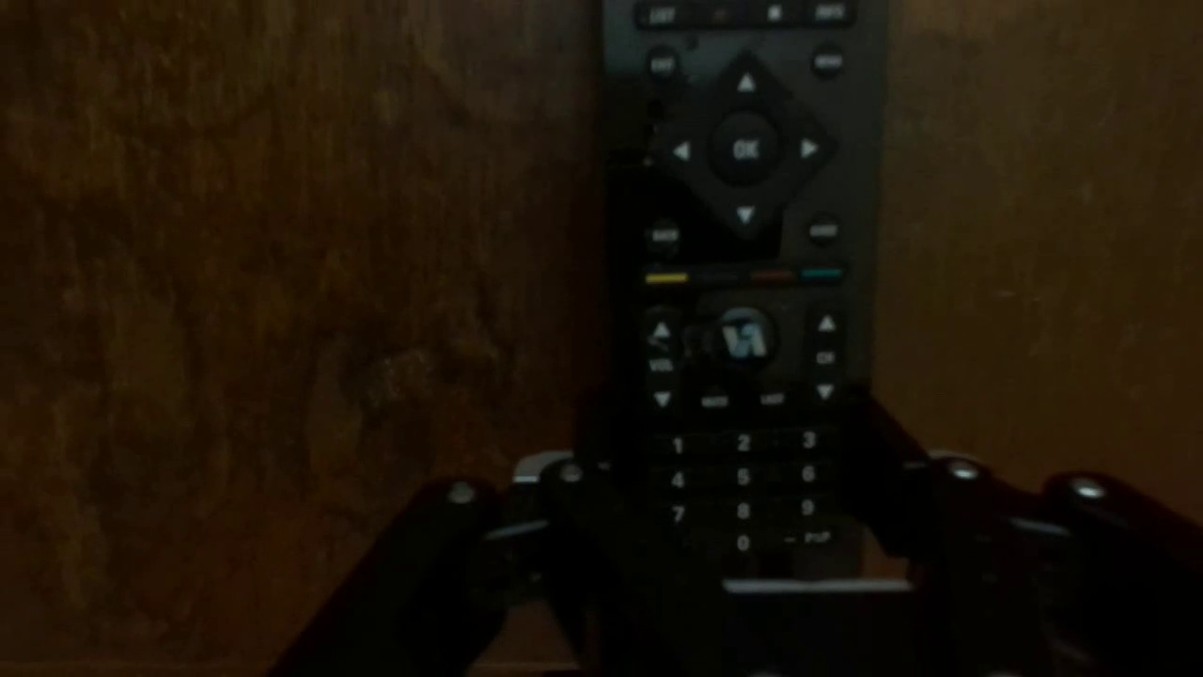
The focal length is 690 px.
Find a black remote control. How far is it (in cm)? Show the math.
Position in the image: (745, 81)
Opposite edges: (613, 284), (871, 289)
Size in pixels = sqrt((871 - 613)^2 + (289 - 284)^2) = 258 px
True size: about 5.4 cm
Distance from the camera = focal length * true size / size in pixels = 690 * 5.4 / 258 = 14.4 cm
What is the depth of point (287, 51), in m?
0.150
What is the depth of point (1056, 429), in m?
0.182
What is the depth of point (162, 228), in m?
0.155
